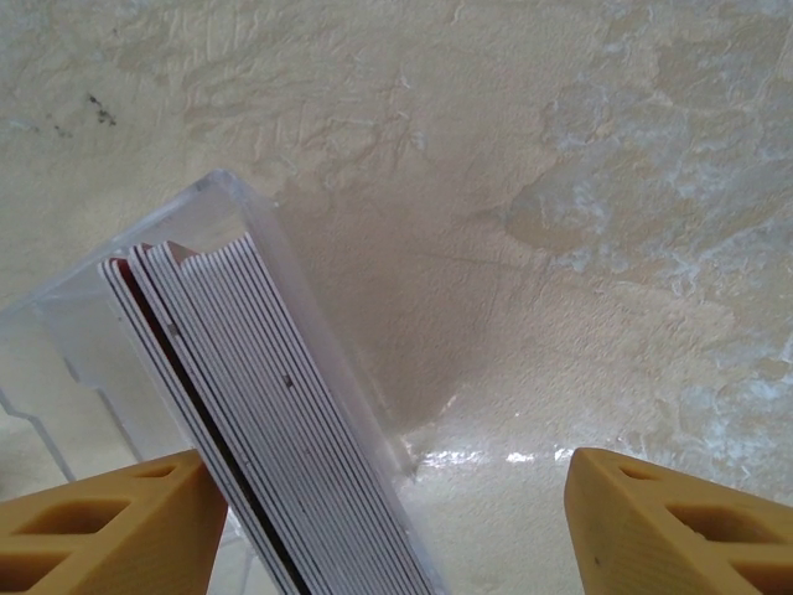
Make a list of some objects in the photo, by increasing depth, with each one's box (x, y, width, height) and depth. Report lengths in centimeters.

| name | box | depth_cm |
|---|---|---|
| white card | [149, 247, 179, 346] | 7.4 |
| white card | [207, 250, 154, 339] | 7.4 |
| white card | [232, 237, 199, 356] | 8.0 |
| white card | [227, 242, 193, 351] | 8.1 |
| clear plastic box | [0, 170, 278, 425] | 18.3 |

